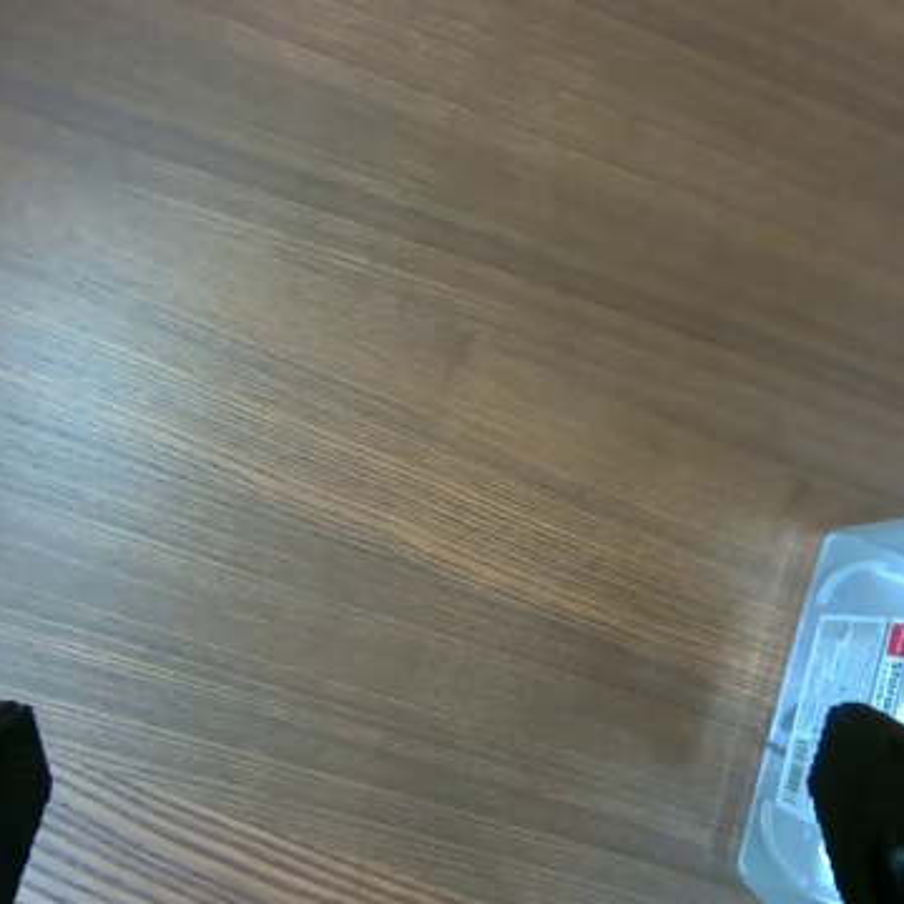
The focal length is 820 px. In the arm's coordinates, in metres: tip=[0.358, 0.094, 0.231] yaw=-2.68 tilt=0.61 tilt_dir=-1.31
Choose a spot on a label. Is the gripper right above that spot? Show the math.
Label: at (862, 651)
Going straight down, the gripper lands at: (348, 616)
Error right in the picture ~ 0.190 m
Error up in the picture ~ -0.009 m
Picture right, in the arm's axes = (cos(yaw), sin(yaw)) = (cos(-2.68), sin(-2.68)) = (-0.895, -0.445)
Picture up, in the arm's axes = (-sin(yaw), cos(yaw)) = (0.445, -0.895)
Move = error right * picture right + error up * picture up = 0.190 * (-0.895, -0.445) + (-0.009) * (0.445, -0.895) = (-0.174, -0.076) m
New position = tip + move = (0.358, 0.094) + (-0.174, -0.076) = (0.184, 0.018) m
Distance to move = sqrt((-0.174)**2 + (-0.076)**2) = 0.190 m
Lined up (within 0.02 m)? 0.190 >= 0.02, so no
